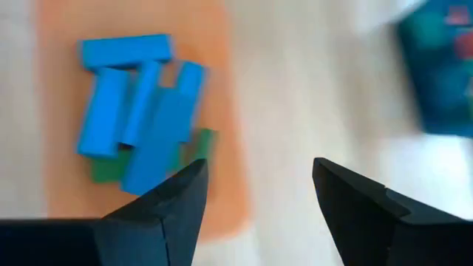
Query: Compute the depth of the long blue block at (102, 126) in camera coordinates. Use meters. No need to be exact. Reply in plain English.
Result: The camera sees the long blue block at (102, 126) at a depth of 0.19 meters.
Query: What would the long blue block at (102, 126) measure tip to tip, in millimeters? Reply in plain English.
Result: The longest visible dimension of the long blue block at (102, 126) is 74 millimeters.
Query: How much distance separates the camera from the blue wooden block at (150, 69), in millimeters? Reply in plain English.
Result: The blue wooden block at (150, 69) is at a depth of 207 millimeters.
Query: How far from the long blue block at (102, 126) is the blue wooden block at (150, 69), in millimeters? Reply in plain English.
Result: The blue wooden block at (150, 69) and the long blue block at (102, 126) sit about 62 millimeters from each other.
